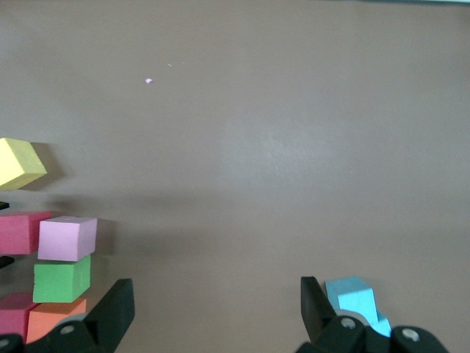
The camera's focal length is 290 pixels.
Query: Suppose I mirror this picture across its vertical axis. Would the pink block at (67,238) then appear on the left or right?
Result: right
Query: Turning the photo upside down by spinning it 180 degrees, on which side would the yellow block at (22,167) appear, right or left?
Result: right
